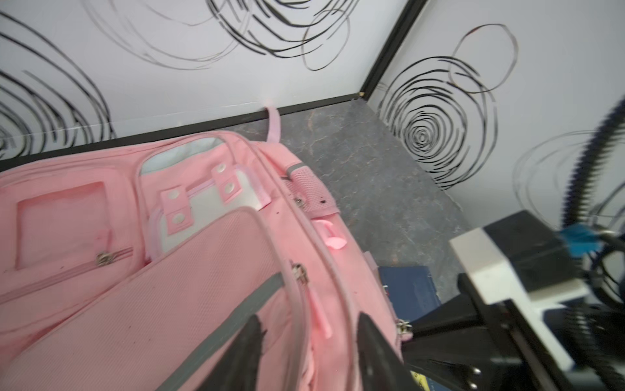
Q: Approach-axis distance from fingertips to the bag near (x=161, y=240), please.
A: 0.116 m
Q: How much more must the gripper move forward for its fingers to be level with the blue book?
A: 0.210 m
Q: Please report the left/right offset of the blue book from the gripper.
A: right: 0.172 m
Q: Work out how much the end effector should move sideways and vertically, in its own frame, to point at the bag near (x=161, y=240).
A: left: 0.146 m, then down: 0.044 m
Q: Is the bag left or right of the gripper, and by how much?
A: left: 0.146 m
